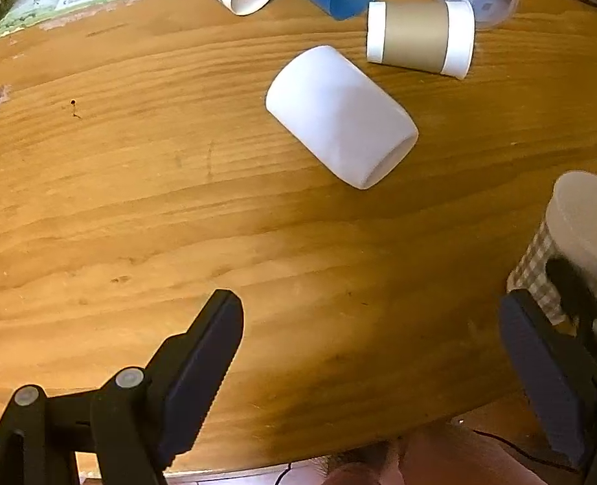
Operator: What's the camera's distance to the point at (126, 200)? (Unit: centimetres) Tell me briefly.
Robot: Depth: 26.9 centimeters.
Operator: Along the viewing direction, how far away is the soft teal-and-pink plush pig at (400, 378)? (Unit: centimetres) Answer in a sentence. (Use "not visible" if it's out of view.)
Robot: not visible
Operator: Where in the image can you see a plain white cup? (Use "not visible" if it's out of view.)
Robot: (340, 115)
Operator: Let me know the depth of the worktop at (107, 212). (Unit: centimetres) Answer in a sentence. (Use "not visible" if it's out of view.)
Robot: Its depth is about 26.5 centimeters.
